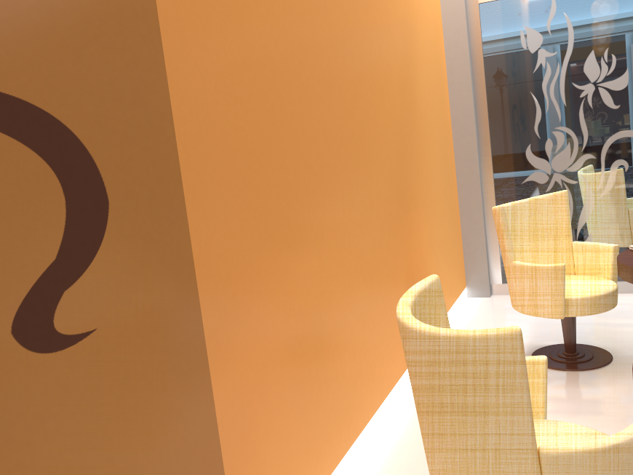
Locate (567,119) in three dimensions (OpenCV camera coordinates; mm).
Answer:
(2042, -961, 5246)

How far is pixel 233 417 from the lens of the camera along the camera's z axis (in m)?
2.12

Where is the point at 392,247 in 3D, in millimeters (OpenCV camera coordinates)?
(447, 59, 3799)

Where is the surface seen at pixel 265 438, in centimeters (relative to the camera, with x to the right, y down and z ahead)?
(-18, 71, 230)

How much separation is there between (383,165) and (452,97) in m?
2.08

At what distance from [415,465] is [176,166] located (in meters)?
1.89

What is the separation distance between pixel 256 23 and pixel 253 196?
658mm

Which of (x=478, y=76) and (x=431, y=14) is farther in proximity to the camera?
(x=478, y=76)

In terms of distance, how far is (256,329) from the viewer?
2284 mm

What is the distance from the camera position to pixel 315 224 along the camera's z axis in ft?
9.17

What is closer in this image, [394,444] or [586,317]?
[394,444]

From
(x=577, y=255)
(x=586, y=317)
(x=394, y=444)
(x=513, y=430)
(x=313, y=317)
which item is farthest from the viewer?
(x=586, y=317)

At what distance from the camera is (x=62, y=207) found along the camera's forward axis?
149 centimetres

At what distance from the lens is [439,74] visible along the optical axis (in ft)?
17.1

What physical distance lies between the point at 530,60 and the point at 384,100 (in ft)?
6.87

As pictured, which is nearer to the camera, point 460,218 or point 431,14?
point 431,14

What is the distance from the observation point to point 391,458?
3098 mm

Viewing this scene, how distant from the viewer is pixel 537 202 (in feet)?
14.1

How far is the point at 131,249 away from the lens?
1698mm

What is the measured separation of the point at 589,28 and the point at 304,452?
4.15 metres

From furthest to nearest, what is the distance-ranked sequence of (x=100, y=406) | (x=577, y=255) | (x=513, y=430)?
(x=577, y=255), (x=513, y=430), (x=100, y=406)

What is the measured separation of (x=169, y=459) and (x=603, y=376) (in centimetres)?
283

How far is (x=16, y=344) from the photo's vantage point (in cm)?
136
